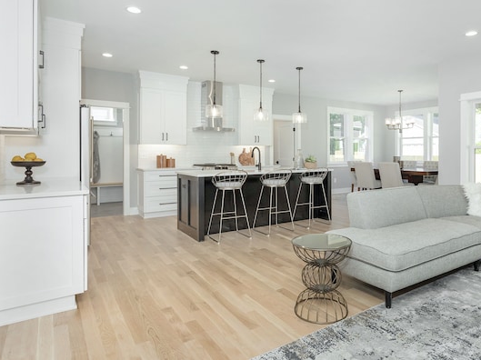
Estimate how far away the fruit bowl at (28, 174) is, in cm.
303.9
